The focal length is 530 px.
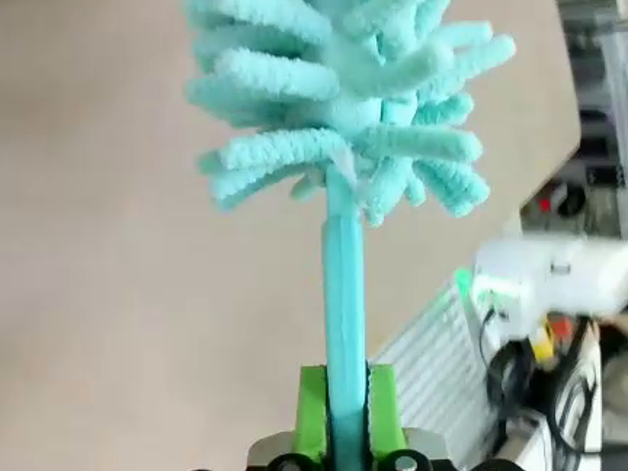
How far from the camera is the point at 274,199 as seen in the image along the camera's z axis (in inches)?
16.81

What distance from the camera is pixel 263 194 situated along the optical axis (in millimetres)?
419

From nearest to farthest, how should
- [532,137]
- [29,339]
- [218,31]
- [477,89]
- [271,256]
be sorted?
1. [218,31]
2. [29,339]
3. [271,256]
4. [477,89]
5. [532,137]

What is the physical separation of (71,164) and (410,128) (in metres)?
0.270

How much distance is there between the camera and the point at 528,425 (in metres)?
0.973

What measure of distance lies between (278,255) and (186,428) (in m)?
0.158

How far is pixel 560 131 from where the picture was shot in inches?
31.02

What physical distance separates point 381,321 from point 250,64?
445 mm

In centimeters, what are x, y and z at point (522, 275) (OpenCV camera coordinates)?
(34.0, 6.3, 81.4)

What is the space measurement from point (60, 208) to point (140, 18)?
0.465ft

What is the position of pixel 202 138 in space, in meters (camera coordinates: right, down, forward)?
(-0.082, -0.071, 0.379)

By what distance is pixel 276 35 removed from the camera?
112 mm

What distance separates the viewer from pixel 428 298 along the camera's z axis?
0.573m

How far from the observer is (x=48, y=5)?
0.292 metres

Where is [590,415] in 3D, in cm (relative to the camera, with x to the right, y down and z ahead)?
(64.4, 41.4, 106.2)

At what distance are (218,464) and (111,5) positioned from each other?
0.361 meters

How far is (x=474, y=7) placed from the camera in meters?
0.601

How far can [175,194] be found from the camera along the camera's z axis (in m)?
0.369

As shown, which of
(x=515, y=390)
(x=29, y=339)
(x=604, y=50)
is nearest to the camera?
(x=29, y=339)

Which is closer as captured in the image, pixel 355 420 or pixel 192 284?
pixel 355 420

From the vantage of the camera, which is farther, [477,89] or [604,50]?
[604,50]

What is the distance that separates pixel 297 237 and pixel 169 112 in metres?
0.153

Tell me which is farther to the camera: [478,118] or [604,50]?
[604,50]
